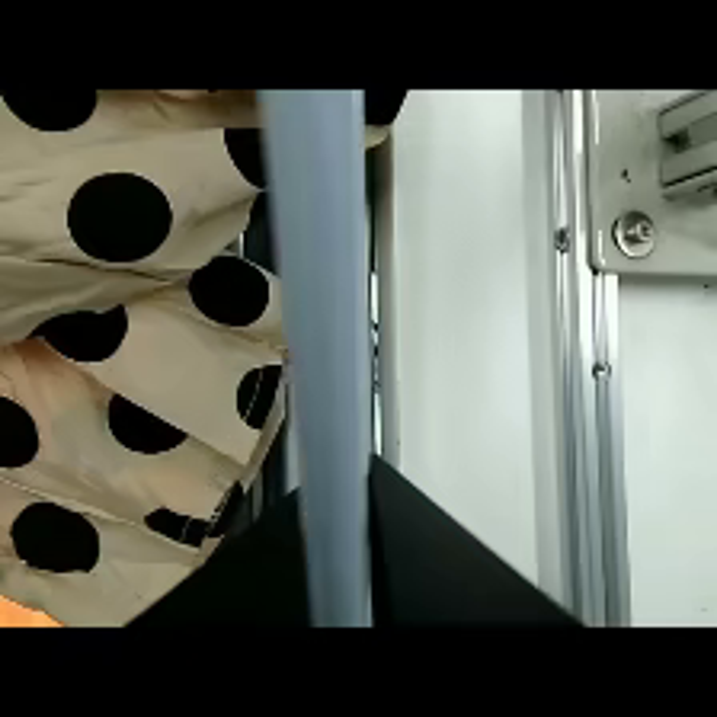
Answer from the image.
For the spot at pixel [545, 273] and the spot at pixel [59, 308], how much farther from the camera is the first?
7.9 cm, approximately.
quick check: the spot at pixel [209, 379] or the spot at pixel [635, 260] closer to cam?
The spot at pixel [209, 379] is closest.
Quick one: depth of the spot at pixel [641, 516]?
About 32.7 cm from the camera.
how far the spot at pixel [641, 516] from the spot at pixel [635, 260]
It comes to 10.9 cm.
Along the viewing direction, how far away is the spot at pixel [510, 273]?
Around 31.3 cm.
